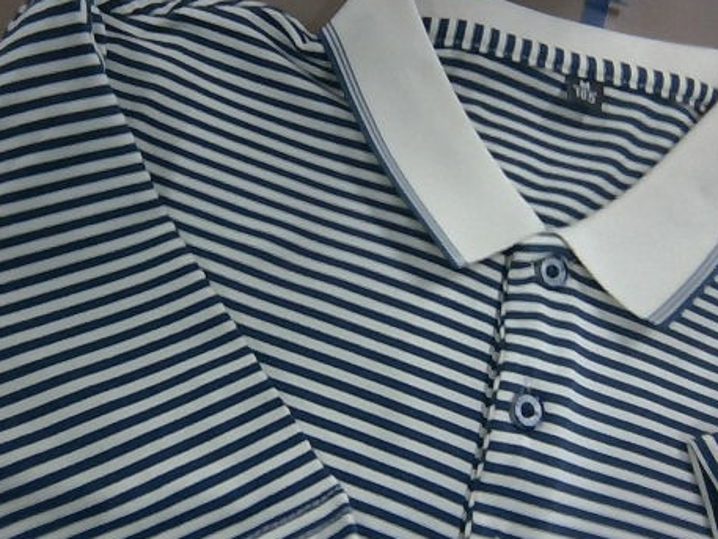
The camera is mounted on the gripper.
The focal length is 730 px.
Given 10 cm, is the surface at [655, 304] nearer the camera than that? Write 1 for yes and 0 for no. 0
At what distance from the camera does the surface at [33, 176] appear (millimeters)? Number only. 214
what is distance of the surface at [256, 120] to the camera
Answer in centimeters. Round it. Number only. 25
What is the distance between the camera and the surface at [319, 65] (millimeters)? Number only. 254
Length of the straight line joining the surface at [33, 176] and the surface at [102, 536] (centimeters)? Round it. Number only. 11
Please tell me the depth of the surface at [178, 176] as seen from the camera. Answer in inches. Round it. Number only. 9
